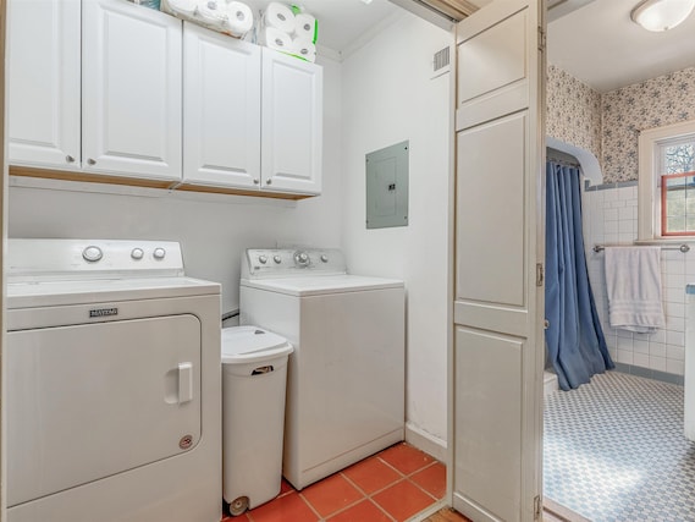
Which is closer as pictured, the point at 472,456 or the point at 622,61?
the point at 472,456

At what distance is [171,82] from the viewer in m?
1.75

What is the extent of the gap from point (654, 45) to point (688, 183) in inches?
45.9

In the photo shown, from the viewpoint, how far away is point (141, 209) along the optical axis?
199cm

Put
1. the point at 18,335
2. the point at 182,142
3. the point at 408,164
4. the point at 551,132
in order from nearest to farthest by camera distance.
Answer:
the point at 18,335 < the point at 182,142 < the point at 408,164 < the point at 551,132

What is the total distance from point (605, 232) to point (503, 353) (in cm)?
268

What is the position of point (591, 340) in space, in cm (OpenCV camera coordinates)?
(214, 69, 314)

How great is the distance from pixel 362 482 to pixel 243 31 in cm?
228

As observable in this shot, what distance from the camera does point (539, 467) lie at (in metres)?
1.27

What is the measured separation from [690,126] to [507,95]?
2596 mm

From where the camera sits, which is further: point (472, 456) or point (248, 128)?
point (248, 128)

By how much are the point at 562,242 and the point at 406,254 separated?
165cm

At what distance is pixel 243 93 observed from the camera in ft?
6.39

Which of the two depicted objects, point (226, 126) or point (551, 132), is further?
point (551, 132)

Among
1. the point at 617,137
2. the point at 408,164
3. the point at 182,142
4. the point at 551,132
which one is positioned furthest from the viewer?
the point at 617,137

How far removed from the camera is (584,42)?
246 centimetres

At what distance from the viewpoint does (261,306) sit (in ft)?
6.58

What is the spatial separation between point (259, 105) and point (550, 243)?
92.3 inches

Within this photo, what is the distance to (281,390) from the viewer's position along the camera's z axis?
5.52 feet

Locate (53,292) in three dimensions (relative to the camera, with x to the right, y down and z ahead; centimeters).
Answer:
(-96, 10, 125)

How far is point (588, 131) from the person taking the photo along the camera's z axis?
10.2 ft

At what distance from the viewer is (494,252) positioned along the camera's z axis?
4.51ft

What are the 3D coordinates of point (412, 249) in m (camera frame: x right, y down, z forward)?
(0.37, -0.06, 2.10)
